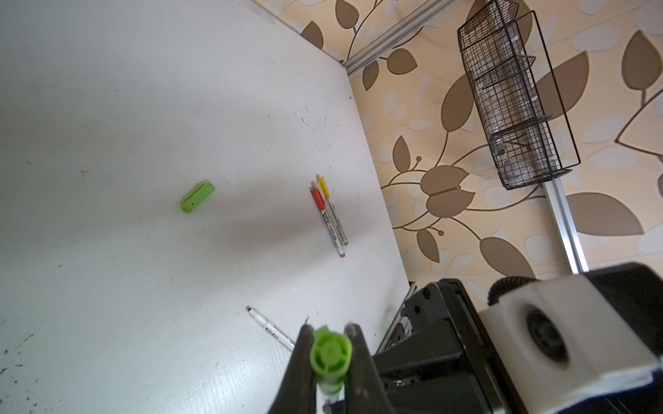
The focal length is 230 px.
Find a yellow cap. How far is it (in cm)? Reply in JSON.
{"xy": [324, 186], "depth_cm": 45.8}
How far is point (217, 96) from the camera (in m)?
0.321
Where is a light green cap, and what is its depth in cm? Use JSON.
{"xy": [330, 353], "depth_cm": 6.7}
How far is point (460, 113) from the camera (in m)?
0.645
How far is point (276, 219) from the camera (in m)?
0.349
